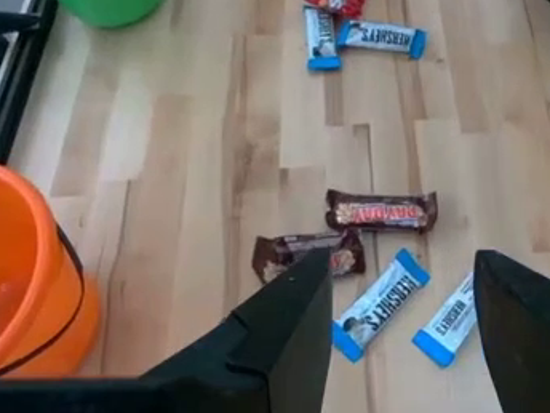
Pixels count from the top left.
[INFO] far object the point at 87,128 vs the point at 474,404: the point at 87,128
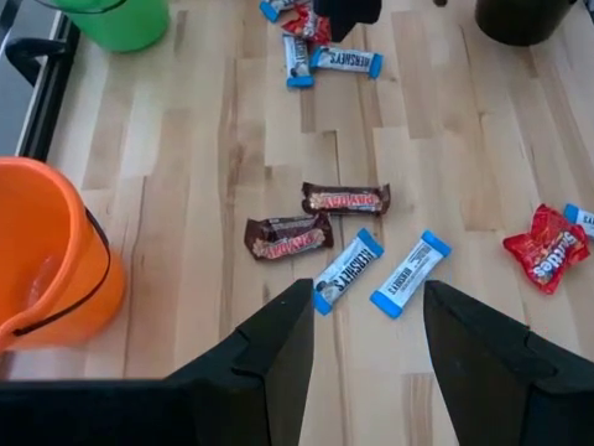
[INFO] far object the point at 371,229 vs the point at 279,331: the point at 371,229
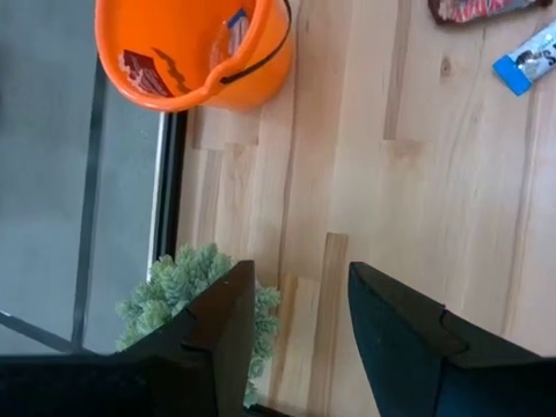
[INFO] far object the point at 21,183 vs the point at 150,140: the point at 21,183
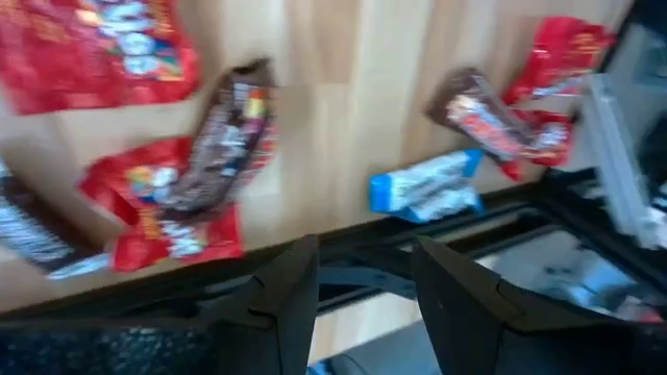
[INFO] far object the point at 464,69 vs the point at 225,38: the point at 464,69
